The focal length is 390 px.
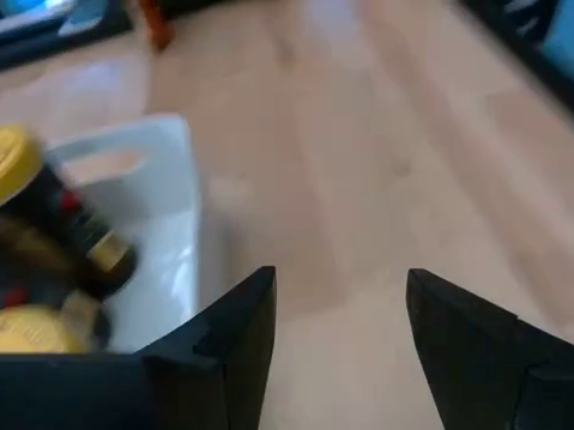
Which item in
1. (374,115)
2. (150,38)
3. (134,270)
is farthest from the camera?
(150,38)

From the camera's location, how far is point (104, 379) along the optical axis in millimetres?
35

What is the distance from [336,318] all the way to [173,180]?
0.138 meters

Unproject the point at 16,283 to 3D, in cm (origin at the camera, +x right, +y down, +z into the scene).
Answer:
(-12.7, 3.2, 18.4)

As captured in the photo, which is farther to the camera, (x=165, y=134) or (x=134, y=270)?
(x=134, y=270)

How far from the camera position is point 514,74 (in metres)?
0.306

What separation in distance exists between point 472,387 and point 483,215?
0.192 meters

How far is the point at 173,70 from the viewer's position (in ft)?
1.389

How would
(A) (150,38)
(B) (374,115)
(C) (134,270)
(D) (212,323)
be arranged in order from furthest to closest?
(A) (150,38), (B) (374,115), (C) (134,270), (D) (212,323)

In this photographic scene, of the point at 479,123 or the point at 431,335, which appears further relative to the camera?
the point at 479,123

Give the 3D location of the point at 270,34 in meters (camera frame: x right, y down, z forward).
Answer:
(-0.018, -0.197, 0.425)

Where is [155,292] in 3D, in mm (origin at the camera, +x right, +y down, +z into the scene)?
(-85, 50, 250)

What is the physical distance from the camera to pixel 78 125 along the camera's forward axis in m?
0.401

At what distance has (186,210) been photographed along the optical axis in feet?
0.932

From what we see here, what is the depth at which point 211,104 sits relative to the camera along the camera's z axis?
1.213 feet

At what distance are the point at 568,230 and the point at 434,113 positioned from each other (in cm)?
12.9

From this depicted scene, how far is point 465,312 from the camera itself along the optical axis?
7.5cm

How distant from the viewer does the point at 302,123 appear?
325 mm

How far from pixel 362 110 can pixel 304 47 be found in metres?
0.122

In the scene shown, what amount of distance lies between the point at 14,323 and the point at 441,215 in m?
0.223

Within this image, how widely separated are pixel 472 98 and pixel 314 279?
194 millimetres

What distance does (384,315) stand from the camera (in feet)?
0.702
